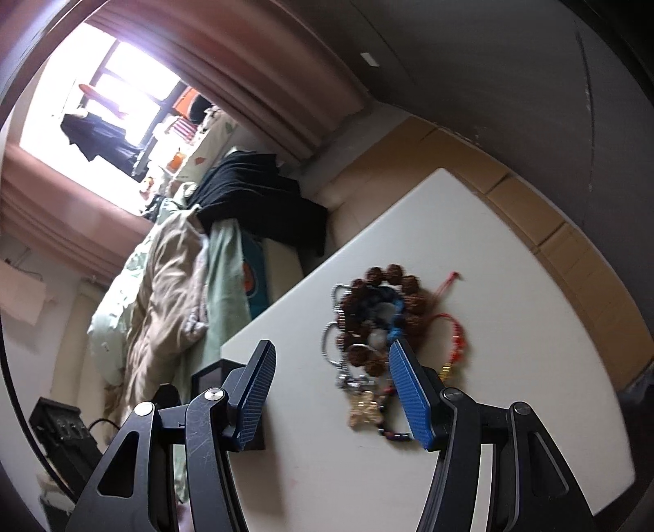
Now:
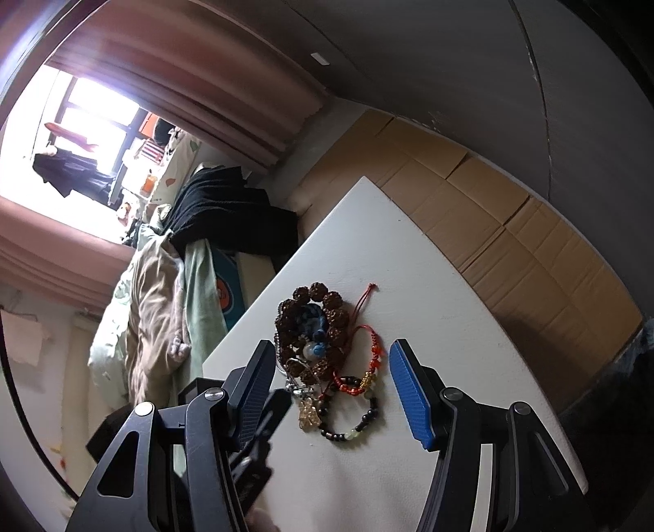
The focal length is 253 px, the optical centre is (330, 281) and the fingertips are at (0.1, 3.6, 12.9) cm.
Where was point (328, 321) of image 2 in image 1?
[407, 306]
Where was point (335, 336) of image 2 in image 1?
[415, 323]
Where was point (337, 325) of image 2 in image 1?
[416, 311]
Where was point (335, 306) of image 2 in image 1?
[414, 291]
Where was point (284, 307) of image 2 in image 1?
[354, 286]
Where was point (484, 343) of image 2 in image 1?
[565, 338]
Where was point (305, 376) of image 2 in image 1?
[372, 366]
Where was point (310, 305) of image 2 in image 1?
[382, 288]
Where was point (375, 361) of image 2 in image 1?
[456, 353]
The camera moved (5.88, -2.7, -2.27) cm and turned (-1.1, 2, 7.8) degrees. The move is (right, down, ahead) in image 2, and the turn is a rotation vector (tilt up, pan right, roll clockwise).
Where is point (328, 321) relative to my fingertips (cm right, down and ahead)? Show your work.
In image 1: (407, 306)
Lens distortion: small
Corrected for the turn = (407, 306) rotated by (1.1, -2, -7.8) degrees = (400, 291)
Parallax in x = 400 − 328 = 72 px
Pixels from centre = 400 − 330 = 70 px
Depth = (focal length × move right − pixels from centre × move ahead) ÷ parallax = (253 × 5.88 − 70 × (-2.27)) ÷ 72 = (1487.64 − (-158.9)) ÷ 72 = 1646.54 ÷ 72 = 22.9 cm
Right of the camera = (x − centre x) × depth ÷ focal length = (328 − 330) × 22.9 ÷ 253 = -0.2 cm
Down from the camera = (y − centre y) × depth ÷ focal length = (321 − 281) × 22.9 ÷ 253 = 3.6 cm
Offset = (right, down, depth) − fingertips = (-0.2, 3.6, 22.9) − (0.1, 3.6, 12.9) = (-0.3, 0.0, 10.0) cm
Between the fingers? no
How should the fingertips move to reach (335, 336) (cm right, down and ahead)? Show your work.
In image 1: (415, 323)
Lens distortion: small
Corrected for the turn = (415, 323) rotated by (1.1, -2, -7.8) degrees = (410, 306)
Parallax in x = 410 − 335 = 75 px
Pixels from centre = 410 − 330 = 80 px
Depth = (focal length × move right − pixels from centre × move ahead) ÷ parallax = (253 × 5.88 − 80 × (-2.27)) ÷ 75 = (1487.64 − (-181.6)) ÷ 75 = 1669.24 ÷ 75 = 22.3 cm
Right of the camera = (x − centre x) × depth ÷ focal length = (335 − 330) × 22.3 ÷ 253 = 0.4 cm
Down from the camera = (y − centre y) × depth ÷ focal length = (336 − 281) × 22.3 ÷ 253 = 4.8 cm
Offset = (right, down, depth) − fingertips = (0.4, 4.8, 22.3) − (0.1, 3.6, 12.9) = (0.3, 1.2, 9.4) cm
Between the fingers? no
